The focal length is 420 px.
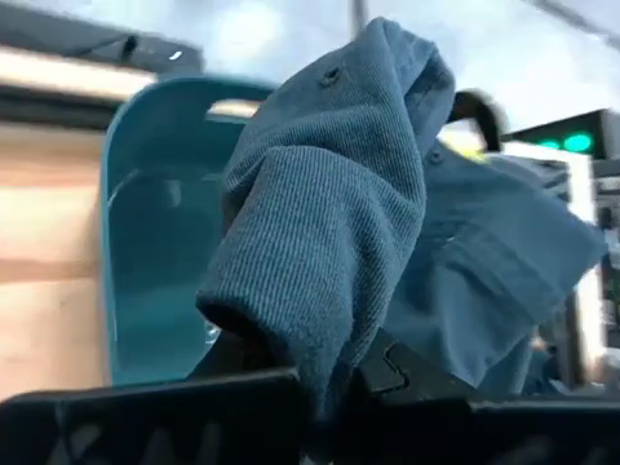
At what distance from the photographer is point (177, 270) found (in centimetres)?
28.9

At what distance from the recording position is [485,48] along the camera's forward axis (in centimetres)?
224.8

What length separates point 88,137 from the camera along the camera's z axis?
26.5cm

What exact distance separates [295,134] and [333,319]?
0.153ft

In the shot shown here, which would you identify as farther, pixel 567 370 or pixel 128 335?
pixel 567 370

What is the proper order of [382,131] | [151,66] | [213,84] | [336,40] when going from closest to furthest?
1. [382,131]
2. [213,84]
3. [151,66]
4. [336,40]

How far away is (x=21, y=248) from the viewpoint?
0.24m

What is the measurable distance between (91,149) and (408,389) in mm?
269

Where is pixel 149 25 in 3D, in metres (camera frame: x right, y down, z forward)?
(-0.459, -0.591, 1.160)

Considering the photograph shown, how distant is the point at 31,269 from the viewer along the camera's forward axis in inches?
9.44

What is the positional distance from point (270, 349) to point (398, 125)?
0.06 metres

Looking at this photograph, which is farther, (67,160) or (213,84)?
(67,160)

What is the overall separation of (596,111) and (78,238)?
6.953 ft

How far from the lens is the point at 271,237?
0.250 ft

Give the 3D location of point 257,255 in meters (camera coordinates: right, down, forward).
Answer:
(-0.009, 0.004, 0.074)

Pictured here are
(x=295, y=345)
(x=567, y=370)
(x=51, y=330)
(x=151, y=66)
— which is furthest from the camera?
(x=567, y=370)

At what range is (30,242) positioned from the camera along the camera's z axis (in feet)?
0.79

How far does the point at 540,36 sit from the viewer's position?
8.605 feet

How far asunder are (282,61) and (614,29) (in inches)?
124.02

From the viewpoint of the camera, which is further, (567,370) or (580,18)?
(580,18)

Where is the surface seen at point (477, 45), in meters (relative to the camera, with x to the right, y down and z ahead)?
(0.854, -0.958, 2.207)

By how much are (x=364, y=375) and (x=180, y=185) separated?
0.833 ft

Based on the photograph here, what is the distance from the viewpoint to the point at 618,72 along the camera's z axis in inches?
129.65
